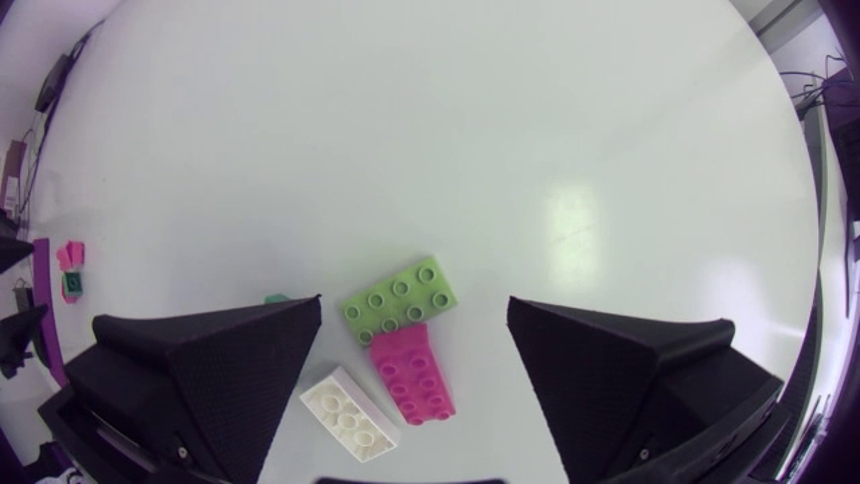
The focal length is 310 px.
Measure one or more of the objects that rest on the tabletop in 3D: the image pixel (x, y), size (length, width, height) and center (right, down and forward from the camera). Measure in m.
1. teal toy brick: [421, 292]; [0.063, 0.031, 0.020]; [-0.019, 0.035, 0.176] m

